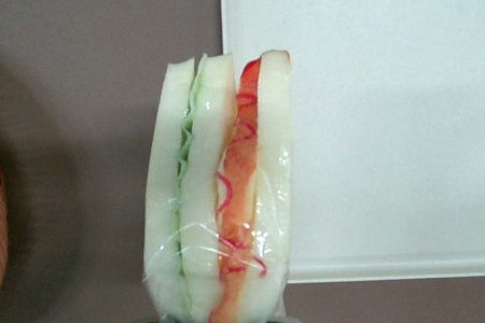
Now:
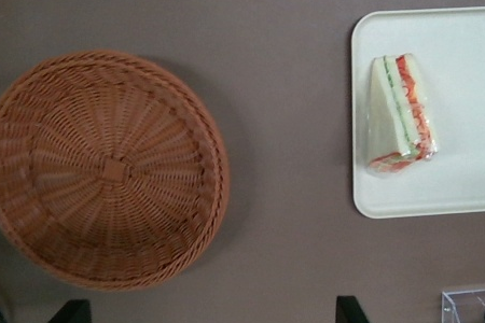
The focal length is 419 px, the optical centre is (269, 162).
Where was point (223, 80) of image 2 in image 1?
[21, 58]
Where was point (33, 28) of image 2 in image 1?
out of view
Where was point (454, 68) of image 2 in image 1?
[393, 51]
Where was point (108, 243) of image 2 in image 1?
out of view
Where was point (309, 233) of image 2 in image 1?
hidden
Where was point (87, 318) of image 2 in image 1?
on the gripper
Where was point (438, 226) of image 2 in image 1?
[367, 294]
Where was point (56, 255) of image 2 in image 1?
out of view
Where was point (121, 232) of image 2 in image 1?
out of view
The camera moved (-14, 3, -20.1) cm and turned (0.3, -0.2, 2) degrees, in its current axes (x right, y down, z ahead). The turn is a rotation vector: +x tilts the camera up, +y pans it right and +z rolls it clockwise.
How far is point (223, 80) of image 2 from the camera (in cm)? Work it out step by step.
Same point in image 1: (21, 58)
Lens distortion: small
Corrected for the turn = (21, 58) rotated by (-0.3, 0.2, -2) degrees = (20, 69)
Disparity in x = 20 - 223 = -203 px
Pixels from centre = 20 - 269 = -249 px
Depth = (focal length · move right - pixels from centre · move ahead) / disparity = (419 · (-14) - (-249) · (-20.1)) / (-203) = (-5866 - 5004.9) / (-203) = -10870.9 / (-203) = 53.6 cm
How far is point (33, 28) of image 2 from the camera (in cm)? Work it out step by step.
Same point in image 1: out of view, so can't triangulate
Depth by eye ≈ 51.0 cm
